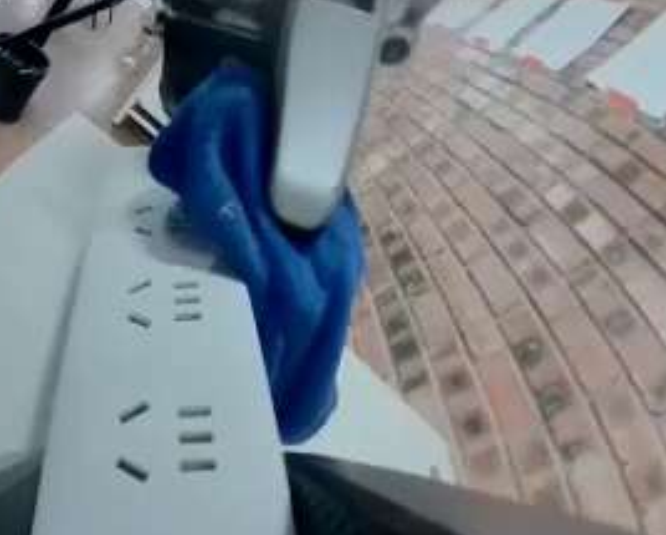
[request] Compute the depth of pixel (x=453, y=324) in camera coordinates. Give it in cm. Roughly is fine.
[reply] 67 centimetres
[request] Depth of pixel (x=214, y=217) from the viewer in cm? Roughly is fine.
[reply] 11 centimetres
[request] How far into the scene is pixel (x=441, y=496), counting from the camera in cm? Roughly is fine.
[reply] 8 centimetres
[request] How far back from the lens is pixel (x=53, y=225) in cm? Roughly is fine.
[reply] 13 centimetres
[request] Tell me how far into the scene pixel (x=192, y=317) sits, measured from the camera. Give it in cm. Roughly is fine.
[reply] 12 centimetres
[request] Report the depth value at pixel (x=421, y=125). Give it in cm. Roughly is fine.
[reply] 105 centimetres
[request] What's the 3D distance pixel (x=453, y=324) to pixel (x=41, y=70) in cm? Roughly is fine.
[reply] 144 centimetres
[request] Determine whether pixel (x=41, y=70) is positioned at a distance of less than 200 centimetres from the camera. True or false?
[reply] True
